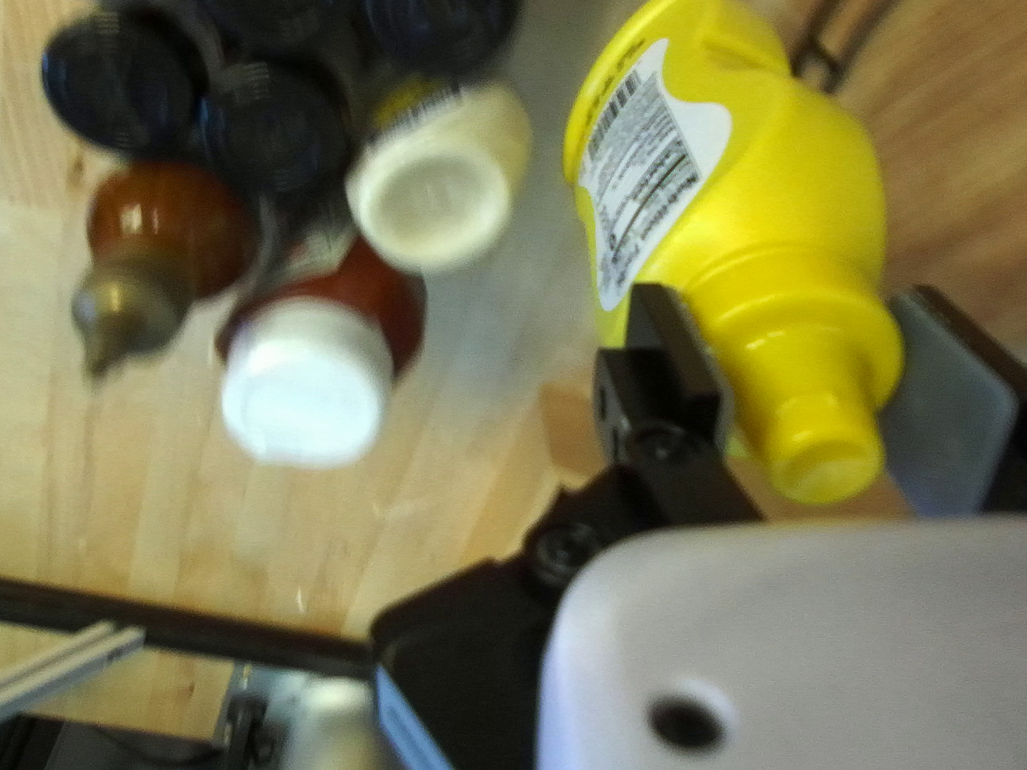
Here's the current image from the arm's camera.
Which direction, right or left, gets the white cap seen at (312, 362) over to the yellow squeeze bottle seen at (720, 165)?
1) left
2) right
2) right
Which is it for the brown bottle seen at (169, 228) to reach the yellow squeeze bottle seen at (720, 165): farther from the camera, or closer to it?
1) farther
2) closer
2) closer
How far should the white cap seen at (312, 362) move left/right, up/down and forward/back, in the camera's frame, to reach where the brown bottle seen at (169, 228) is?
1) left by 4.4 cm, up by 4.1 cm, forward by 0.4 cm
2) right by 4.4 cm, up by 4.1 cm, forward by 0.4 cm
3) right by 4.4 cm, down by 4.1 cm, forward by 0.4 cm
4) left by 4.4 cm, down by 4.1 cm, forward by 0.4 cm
1) left by 4.4 cm, up by 4.1 cm, forward by 0.4 cm
